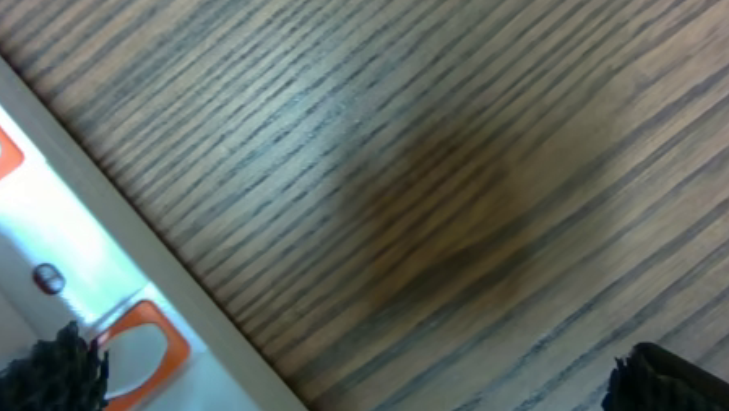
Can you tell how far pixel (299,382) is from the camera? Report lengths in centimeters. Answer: 13.3 cm.
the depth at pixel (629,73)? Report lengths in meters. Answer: 0.123 m.
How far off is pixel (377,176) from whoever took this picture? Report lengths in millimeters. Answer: 128 mm.
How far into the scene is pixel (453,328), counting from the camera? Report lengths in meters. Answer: 0.130 m.
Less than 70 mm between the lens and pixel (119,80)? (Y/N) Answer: N.
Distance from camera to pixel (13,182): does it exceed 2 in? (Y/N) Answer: Y.
